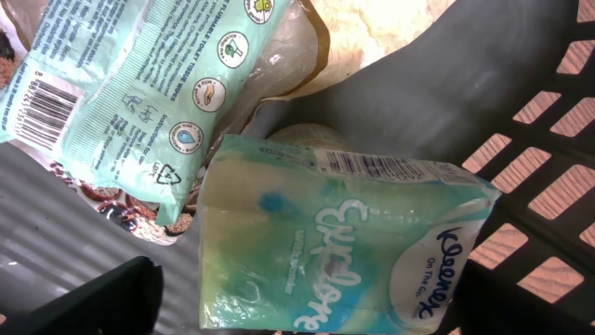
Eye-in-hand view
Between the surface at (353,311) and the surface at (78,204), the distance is 19 cm.
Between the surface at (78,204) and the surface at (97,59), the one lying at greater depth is the surface at (78,204).
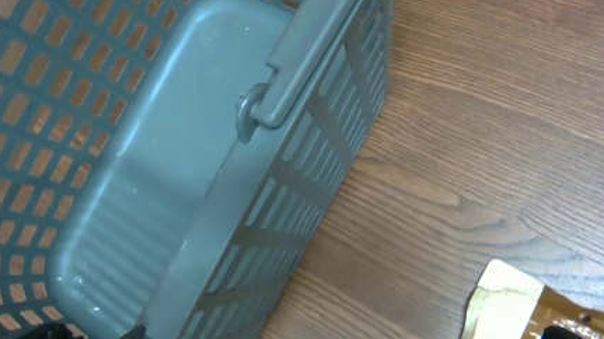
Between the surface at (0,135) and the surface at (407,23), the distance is 36 cm.
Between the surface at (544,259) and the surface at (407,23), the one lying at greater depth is the surface at (407,23).
